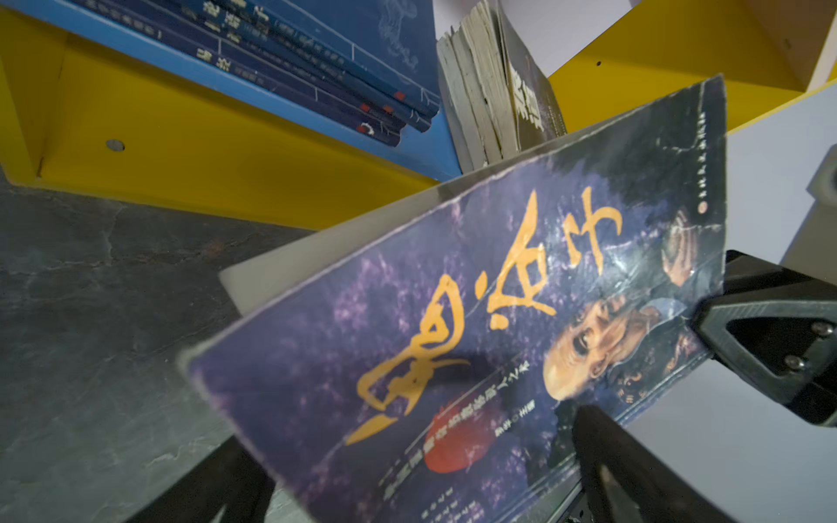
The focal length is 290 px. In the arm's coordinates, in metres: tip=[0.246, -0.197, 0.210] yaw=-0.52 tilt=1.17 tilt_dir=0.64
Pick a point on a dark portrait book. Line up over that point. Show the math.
Dark portrait book: at (411, 362)
Going straight down, the gripper lands at: (420, 427)
Error right in the picture ≈ -0.013 m
Error up in the picture ≈ 0.016 m
Picture right, in the arm's axes = (cos(yaw), sin(yaw)) = (cos(-0.52), sin(-0.52)) = (0.868, -0.497)
Picture up, in the arm's axes = (-sin(yaw), cos(yaw)) = (0.497, 0.868)
Move = error right · picture right + error up · picture up = -0.013 · (0.868, -0.497) + 0.016 · (0.497, 0.868) = (-0.003, 0.020) m
New position = tip + move = (0.246, -0.197) + (-0.003, 0.020) = (0.243, -0.177) m
Distance to move = √((-0.003)² + 0.020²) = 0.02022 m
Already lined up (within 0.02 m)? 0.02022 ≥ 0.02, so no
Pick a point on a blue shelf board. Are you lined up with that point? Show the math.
Blue shelf board: at (425, 153)
Going straight down, the gripper lands at: (420, 427)
Error right in the picture ≈ 0.056 m
Error up in the picture ≈ 0.206 m
Picture right, in the arm's axes = (cos(yaw), sin(yaw)) = (cos(-0.52), sin(-0.52)) = (0.868, -0.497)
Picture up, in the arm's axes = (-sin(yaw), cos(yaw)) = (0.497, 0.868)
Move = error right · picture right + error up · picture up = 0.056 · (0.868, -0.497) + 0.206 · (0.497, 0.868) = (0.151, 0.151) m
New position = tip + move = (0.246, -0.197) + (0.151, 0.151) = (0.397, -0.046) m
Distance to move = √(0.151² + 0.151²) = 0.214 m
Lined up (within 0.02 m)? 0.214 ≥ 0.02, so no
